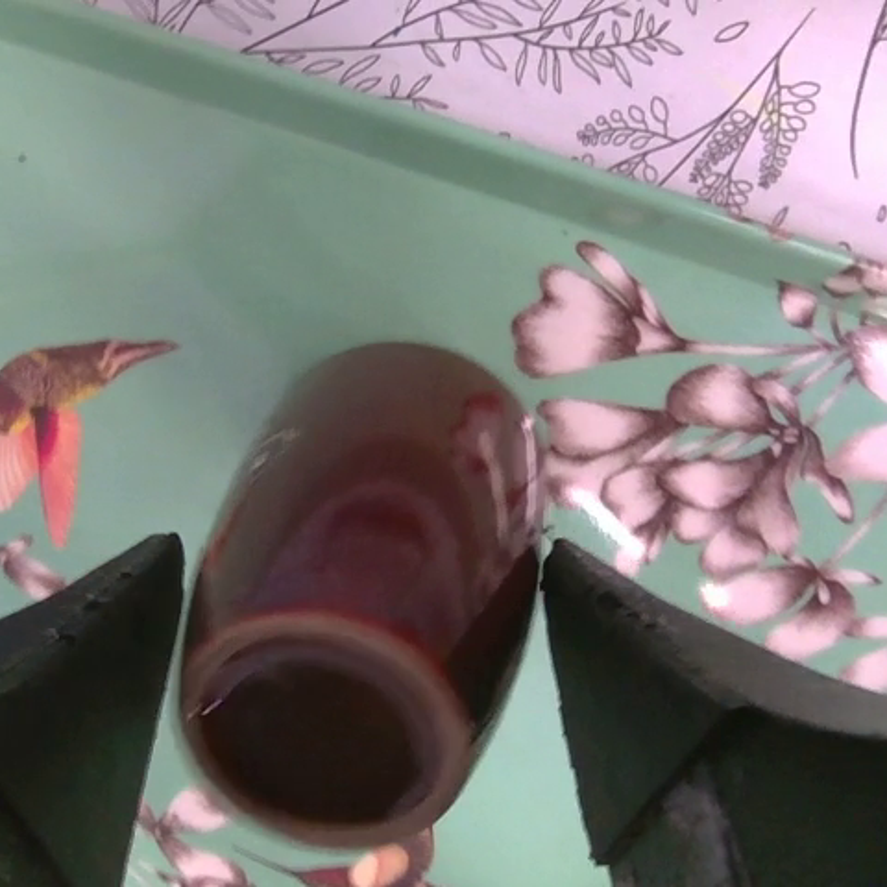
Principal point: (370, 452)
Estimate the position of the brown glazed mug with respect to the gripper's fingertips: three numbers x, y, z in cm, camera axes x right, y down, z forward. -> (0.2, -0.2, -3.7)
